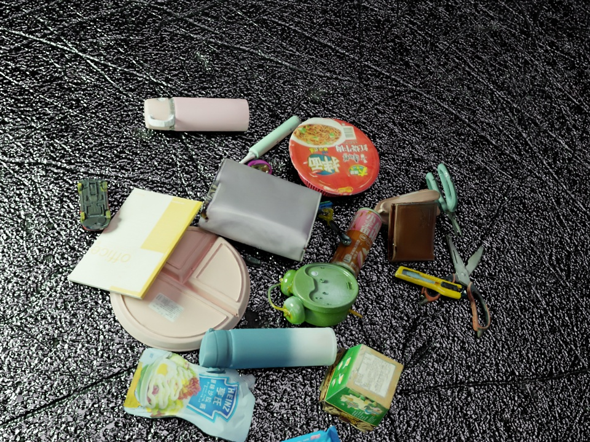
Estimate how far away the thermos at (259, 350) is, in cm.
91.5
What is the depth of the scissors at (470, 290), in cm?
113.6
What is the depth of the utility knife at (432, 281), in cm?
109.5
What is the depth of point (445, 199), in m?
1.17
